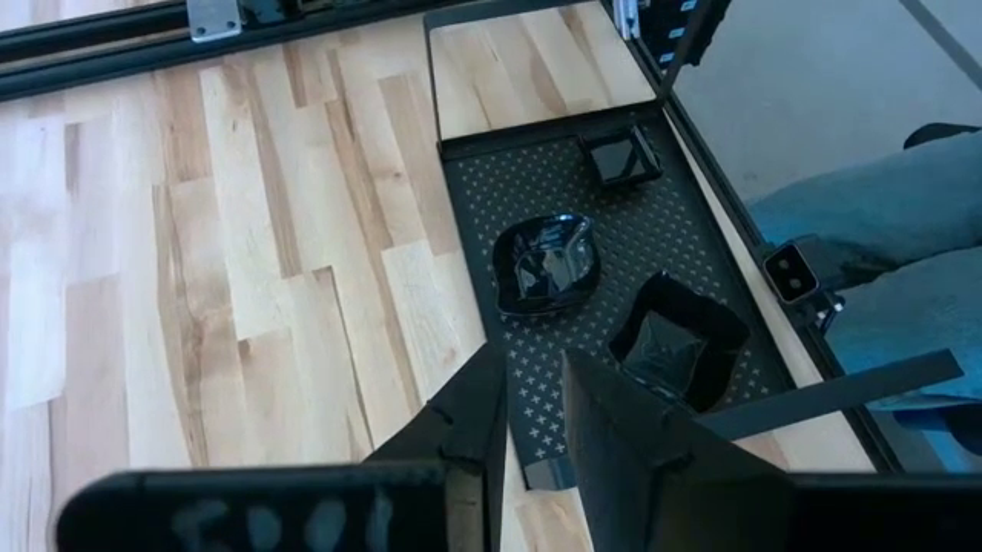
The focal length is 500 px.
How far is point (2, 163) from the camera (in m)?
0.46
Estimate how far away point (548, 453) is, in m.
0.38
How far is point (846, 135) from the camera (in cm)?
147.0
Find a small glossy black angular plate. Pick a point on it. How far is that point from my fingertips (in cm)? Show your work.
Where the fingertips would meet: at (541, 367), depth ≈ 11.0 cm
Small glossy black angular plate: at (543, 255), depth ≈ 41.2 cm
Ahead = object depth − fingertip depth = 41.2 − 11.0 = 30.2 cm
Right of the fingertips ≈ 3.0 cm
Down from the fingertips ≈ -4.0 cm
Total distance = √(ahead² + right² + down²) = √(30.2² + 3.0² + (-4.0)²) = 30.6 cm
